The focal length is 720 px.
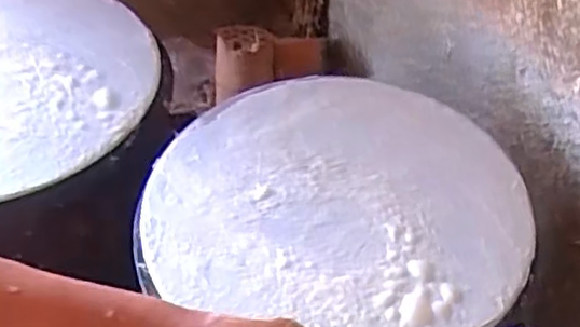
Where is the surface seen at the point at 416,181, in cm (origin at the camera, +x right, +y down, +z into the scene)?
(13.0, 1.9, 73.0)

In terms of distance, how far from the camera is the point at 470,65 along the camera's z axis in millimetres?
1006

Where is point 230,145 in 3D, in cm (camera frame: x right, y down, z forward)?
(-6.3, -1.8, 78.1)

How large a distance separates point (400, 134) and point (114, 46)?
39.8 cm

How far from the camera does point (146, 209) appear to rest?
28.86 inches

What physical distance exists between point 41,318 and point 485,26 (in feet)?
2.297

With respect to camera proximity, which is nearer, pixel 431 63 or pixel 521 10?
pixel 521 10

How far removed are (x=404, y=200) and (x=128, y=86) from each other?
36.3 centimetres

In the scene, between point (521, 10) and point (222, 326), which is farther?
point (521, 10)

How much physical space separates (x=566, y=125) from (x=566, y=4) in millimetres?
139

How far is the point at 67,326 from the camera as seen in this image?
0.428 meters

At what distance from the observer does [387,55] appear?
1233 mm

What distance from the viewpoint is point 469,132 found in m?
0.794

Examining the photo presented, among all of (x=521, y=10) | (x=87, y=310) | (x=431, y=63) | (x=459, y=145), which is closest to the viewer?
(x=87, y=310)

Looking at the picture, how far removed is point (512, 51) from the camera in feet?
2.946

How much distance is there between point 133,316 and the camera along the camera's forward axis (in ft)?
1.450

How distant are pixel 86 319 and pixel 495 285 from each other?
369 millimetres

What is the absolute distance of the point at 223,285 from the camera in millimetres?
644

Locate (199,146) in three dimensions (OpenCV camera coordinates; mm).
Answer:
(-95, -17, 785)

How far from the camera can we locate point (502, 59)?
915mm

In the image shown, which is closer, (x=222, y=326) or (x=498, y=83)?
(x=222, y=326)

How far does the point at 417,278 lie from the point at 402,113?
24.2 cm

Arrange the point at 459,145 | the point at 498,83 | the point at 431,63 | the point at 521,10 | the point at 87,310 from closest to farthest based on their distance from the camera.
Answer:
the point at 87,310, the point at 459,145, the point at 521,10, the point at 498,83, the point at 431,63
